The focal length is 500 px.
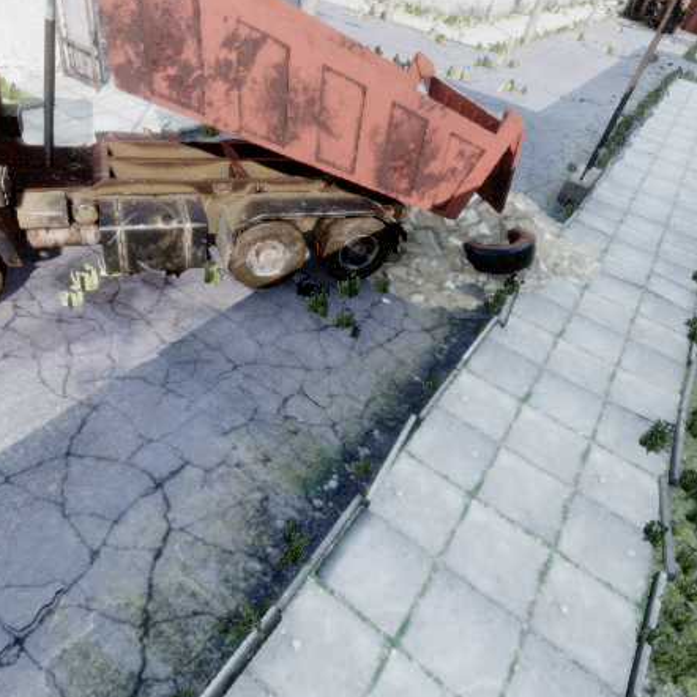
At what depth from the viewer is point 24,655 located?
427cm

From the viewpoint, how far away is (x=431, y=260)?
958cm

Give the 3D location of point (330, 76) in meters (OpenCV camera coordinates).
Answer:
(-0.23, -3.40, 6.10)

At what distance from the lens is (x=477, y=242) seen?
32.3 ft

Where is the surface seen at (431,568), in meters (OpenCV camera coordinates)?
(0.86, 2.32, 5.56)

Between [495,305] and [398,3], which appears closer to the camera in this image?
[495,305]

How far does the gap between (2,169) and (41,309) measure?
2.03 m

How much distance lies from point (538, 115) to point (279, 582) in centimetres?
1956

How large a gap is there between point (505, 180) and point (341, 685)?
747 centimetres

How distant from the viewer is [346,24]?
2565 cm

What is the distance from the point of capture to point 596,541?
6237mm

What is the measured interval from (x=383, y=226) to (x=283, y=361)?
2.90 m

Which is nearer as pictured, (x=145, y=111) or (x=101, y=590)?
(x=101, y=590)

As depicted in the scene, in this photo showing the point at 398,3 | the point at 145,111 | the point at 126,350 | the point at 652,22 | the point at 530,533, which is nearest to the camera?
the point at 530,533

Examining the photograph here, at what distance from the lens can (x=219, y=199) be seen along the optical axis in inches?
299

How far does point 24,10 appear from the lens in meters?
12.0

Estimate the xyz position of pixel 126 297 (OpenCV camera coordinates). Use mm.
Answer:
(-3448, -804, 7614)

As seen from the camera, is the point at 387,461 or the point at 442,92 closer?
the point at 387,461

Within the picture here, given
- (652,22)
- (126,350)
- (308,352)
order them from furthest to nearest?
(652,22) > (308,352) > (126,350)

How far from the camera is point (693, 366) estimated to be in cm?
892

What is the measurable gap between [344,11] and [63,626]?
1262 inches

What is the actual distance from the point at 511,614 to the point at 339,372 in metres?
3.53

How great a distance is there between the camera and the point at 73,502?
5.25 meters
